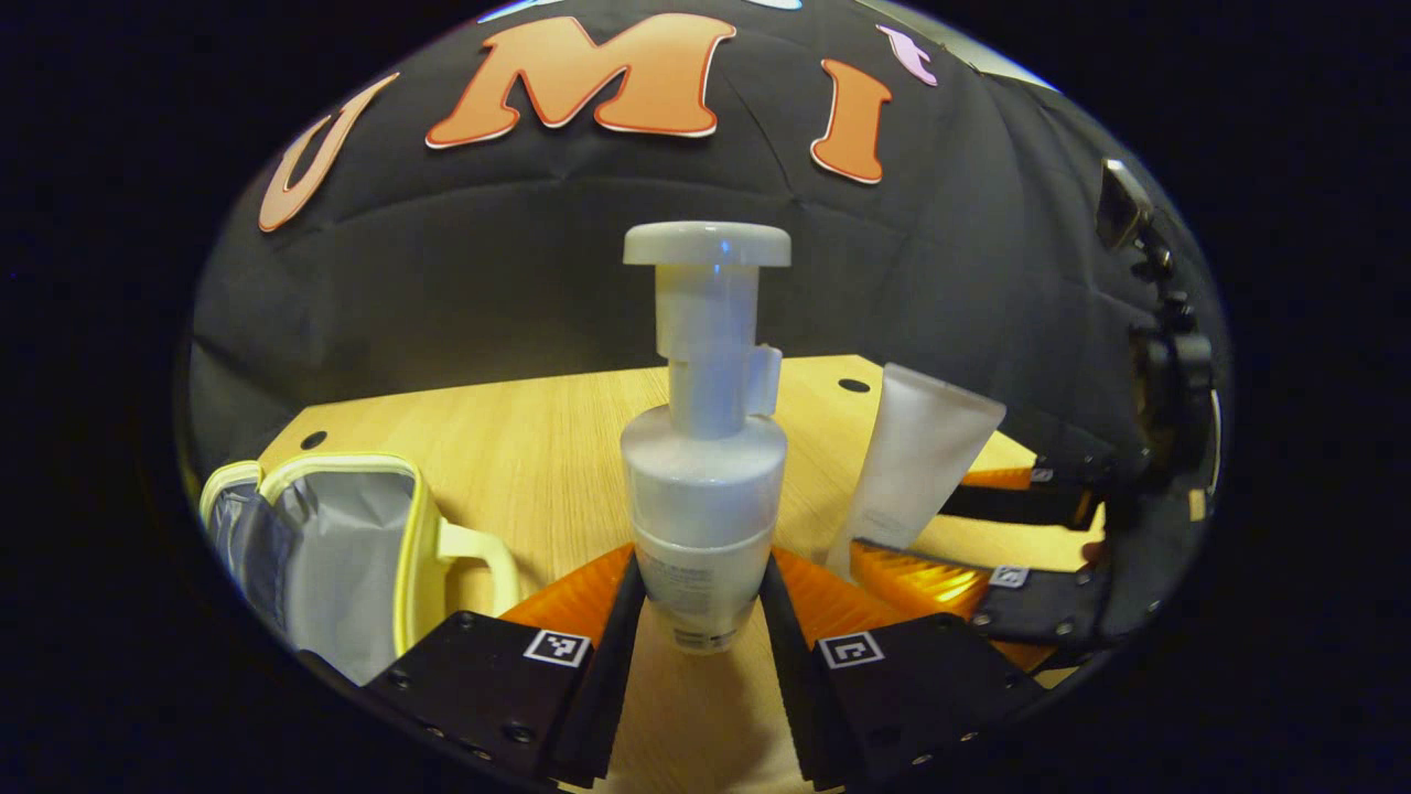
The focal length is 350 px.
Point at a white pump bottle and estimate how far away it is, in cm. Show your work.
Pixel: (702, 444)
Edge pixels: (622, 435), (785, 438)
Span in the image = √((785 − 622)² + (438 − 435)²) = 163 px
Actual span ≈ 4.4 cm
Distance = focal length × actual span / span in the image = 350 × 4.4 / 163 = 9.4 cm
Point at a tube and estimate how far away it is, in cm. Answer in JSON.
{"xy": [938, 422], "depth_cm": 12.7}
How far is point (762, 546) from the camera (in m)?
0.10
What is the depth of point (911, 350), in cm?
77.8
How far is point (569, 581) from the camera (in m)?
0.10
